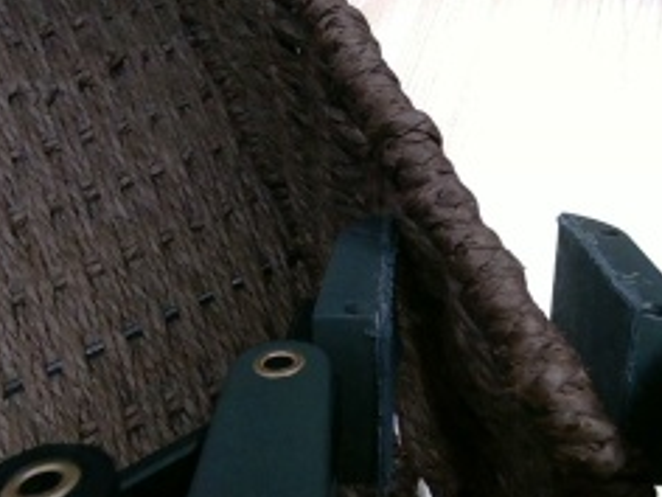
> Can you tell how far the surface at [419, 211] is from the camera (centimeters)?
9.0
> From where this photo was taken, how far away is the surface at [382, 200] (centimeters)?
10.4
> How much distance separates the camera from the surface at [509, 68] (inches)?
10.3
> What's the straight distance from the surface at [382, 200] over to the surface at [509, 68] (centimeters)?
18.6
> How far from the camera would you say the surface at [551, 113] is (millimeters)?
249
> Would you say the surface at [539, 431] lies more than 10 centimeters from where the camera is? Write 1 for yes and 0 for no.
0
